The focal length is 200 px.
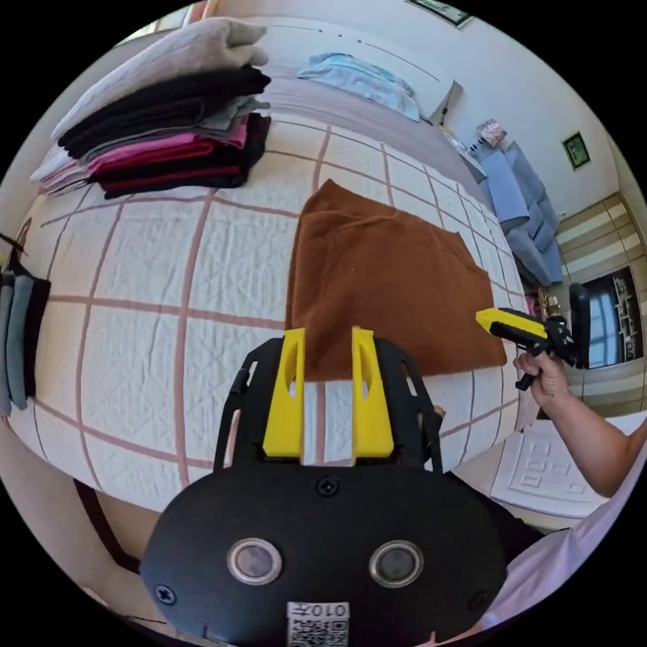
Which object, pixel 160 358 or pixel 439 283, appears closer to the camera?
pixel 160 358

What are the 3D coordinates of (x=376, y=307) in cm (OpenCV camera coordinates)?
(8.5, -2.5, 31.3)

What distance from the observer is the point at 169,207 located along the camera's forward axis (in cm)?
24.8

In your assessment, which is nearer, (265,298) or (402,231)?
(265,298)

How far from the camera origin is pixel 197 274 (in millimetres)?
250

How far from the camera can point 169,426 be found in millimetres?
194

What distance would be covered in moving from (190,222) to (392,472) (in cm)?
38.1

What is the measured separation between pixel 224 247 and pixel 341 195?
252 millimetres

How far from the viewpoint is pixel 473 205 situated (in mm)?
654

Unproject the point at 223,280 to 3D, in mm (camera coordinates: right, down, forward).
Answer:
(-142, -62, 260)

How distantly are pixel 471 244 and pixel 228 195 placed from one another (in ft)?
2.328

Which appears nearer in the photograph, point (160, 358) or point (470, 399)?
point (160, 358)

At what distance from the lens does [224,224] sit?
0.278 meters

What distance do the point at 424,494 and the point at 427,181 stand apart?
0.822 metres

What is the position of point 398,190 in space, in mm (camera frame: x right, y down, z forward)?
(205, -361, 454)

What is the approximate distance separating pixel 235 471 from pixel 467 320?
492mm

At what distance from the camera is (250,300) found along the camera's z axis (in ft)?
0.876

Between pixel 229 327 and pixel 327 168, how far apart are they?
41.3 cm

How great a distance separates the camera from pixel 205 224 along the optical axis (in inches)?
10.51

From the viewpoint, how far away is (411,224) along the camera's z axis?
400mm

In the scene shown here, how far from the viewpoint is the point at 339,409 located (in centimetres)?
26.9
